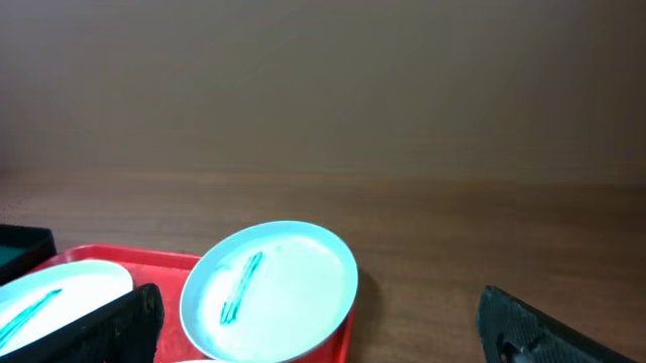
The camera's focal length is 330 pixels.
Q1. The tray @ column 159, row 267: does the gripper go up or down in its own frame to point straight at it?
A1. down

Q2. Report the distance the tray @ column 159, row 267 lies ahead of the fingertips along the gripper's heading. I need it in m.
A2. 0.260 m

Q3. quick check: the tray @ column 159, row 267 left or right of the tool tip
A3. left

